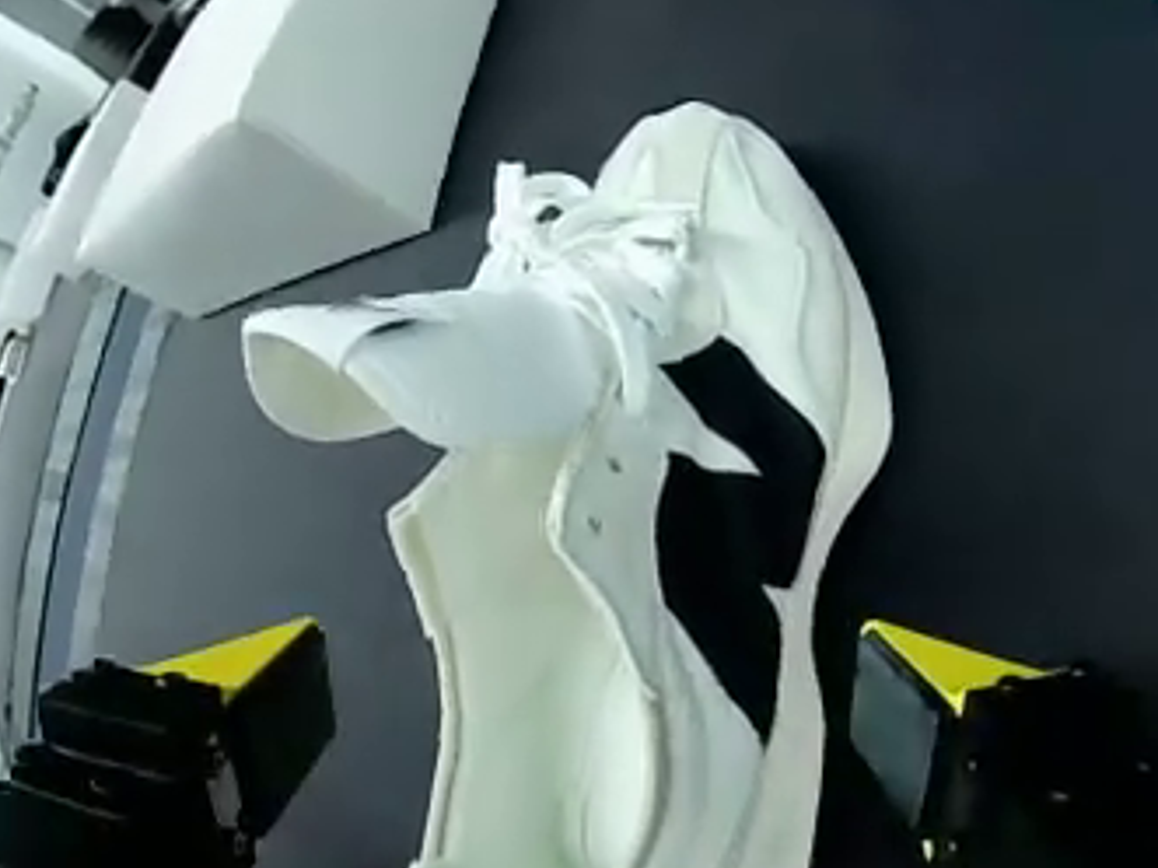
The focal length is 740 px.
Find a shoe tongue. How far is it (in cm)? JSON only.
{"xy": [467, 365], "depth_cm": 14.5}
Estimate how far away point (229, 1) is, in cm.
51.5
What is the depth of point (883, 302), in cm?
24.0
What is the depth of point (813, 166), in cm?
27.7
